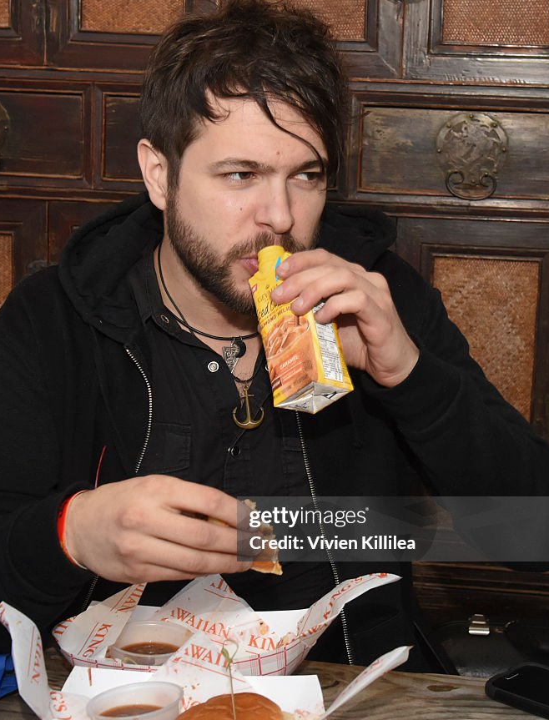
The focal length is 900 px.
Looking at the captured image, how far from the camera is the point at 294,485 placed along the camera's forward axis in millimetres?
1343

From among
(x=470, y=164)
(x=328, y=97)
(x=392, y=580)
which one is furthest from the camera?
(x=470, y=164)

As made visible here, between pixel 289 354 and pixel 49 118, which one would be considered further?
pixel 49 118

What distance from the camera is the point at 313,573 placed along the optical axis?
4.39 ft

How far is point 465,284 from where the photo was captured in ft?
7.12

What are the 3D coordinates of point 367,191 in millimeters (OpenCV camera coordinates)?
(219, -396, 2139)

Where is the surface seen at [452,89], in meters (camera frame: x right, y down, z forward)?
(0.41, -0.62, 2.09)

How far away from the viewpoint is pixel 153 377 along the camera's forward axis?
133cm

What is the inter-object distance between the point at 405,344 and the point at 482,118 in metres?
1.10

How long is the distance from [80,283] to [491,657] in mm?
775

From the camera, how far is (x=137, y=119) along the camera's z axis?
84.3 inches

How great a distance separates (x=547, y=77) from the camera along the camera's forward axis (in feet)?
6.81

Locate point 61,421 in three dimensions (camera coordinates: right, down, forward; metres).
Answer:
(-0.30, 0.09, 1.28)

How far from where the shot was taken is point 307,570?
1338 millimetres

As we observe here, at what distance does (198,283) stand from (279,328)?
41 cm

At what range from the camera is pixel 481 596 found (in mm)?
2243

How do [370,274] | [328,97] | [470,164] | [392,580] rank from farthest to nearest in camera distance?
[470,164] → [328,97] → [370,274] → [392,580]

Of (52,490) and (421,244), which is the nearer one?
(52,490)

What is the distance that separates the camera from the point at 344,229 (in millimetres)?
1517

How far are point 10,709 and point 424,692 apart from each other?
41cm

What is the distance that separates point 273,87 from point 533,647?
0.83 metres

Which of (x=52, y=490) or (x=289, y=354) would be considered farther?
(x=52, y=490)

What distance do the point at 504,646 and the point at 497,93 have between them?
135 cm
